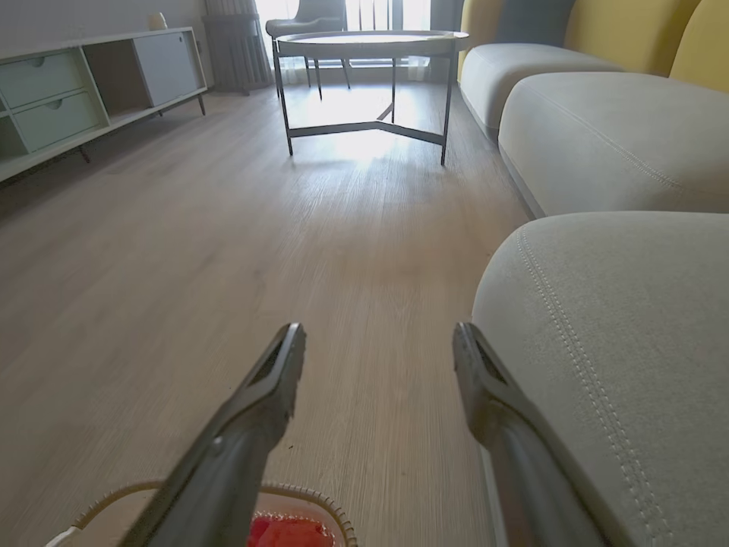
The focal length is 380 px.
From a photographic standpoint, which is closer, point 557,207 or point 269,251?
point 557,207

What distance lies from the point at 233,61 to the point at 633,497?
339.9 centimetres

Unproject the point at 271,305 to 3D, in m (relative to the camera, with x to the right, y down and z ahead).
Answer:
(-0.211, 0.072, 0.861)

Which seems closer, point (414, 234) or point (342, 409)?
point (342, 409)

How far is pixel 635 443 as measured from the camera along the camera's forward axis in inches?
8.85

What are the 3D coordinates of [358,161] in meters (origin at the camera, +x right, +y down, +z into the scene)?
(-0.026, -0.475, 1.582)

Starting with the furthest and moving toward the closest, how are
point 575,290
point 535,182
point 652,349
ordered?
point 535,182
point 575,290
point 652,349

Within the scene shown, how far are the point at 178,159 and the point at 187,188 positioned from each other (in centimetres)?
40.5

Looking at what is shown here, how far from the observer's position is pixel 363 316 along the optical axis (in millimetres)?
811

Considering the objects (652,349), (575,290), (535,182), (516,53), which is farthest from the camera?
(516,53)

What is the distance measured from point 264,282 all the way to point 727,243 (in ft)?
2.752

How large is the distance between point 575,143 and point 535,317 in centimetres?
61.5

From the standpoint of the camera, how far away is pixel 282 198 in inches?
52.23

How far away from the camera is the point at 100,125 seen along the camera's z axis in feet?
5.331

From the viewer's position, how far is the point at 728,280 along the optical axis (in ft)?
0.958

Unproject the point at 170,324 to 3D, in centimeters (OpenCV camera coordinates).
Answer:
(-42.4, 11.1, 83.0)

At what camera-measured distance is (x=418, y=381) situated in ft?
2.175

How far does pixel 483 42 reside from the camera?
236.5cm

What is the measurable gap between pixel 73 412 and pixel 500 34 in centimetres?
276.0

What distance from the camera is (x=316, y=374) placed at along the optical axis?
0.689 metres

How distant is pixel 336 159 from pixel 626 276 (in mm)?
1424

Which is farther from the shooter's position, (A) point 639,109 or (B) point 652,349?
(A) point 639,109

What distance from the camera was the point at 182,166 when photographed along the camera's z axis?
1655mm
